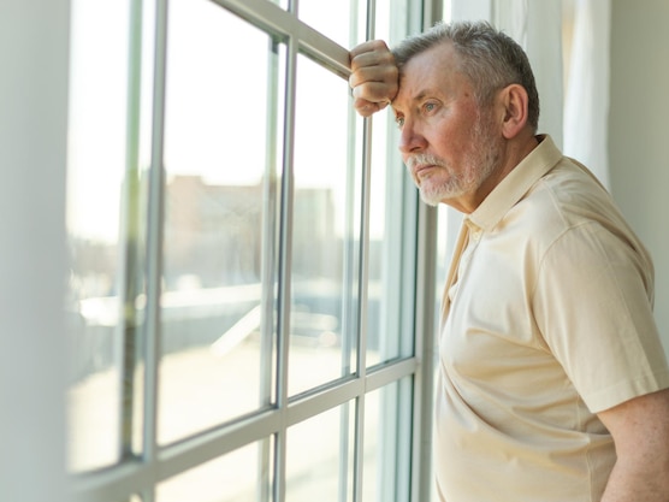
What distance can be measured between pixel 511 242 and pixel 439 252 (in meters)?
0.88

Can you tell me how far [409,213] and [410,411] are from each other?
0.54 m

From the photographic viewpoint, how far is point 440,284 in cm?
209

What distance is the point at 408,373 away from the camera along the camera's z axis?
2.00 m

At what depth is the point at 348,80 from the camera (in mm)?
1575

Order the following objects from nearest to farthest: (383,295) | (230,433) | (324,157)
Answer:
(230,433)
(324,157)
(383,295)

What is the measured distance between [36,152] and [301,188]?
3.02 ft

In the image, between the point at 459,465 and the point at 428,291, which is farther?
the point at 428,291

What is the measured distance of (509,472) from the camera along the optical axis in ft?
4.11

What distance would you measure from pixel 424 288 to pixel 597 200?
2.95 feet

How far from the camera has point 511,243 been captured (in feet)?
3.98

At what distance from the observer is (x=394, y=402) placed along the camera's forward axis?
6.64ft

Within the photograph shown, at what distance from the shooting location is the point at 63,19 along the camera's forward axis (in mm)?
512

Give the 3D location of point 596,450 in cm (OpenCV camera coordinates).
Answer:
(41, 32, 120)

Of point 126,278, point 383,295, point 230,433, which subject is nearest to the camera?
point 126,278

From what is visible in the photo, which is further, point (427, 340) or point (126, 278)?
point (427, 340)

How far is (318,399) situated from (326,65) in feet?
2.13

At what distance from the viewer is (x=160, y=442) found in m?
0.98

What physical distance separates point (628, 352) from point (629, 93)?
203 cm

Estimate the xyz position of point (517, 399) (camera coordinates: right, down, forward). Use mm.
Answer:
(301, 243, 1241)

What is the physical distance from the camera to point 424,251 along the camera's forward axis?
2.04 m

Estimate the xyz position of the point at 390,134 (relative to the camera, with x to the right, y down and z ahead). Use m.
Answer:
(0.14, -0.30, 1.94)

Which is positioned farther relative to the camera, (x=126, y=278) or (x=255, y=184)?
(x=255, y=184)
